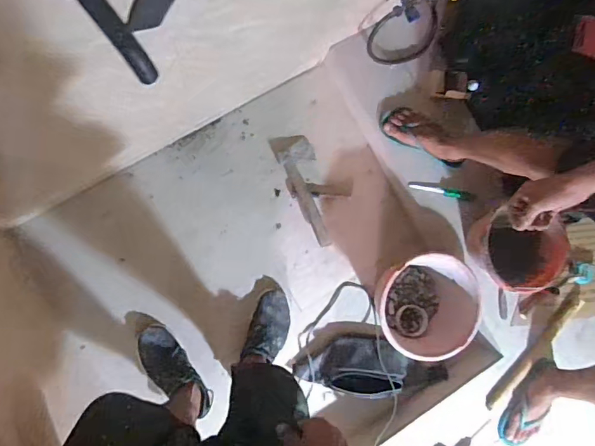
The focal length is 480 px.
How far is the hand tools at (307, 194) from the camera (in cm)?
138.2
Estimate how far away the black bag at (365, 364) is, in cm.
134.5
